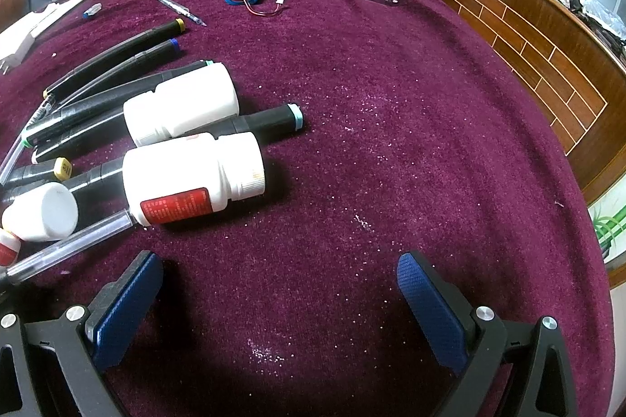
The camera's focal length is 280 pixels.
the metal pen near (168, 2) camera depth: 10 inches.
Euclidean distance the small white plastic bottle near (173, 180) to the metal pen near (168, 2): 11 inches.
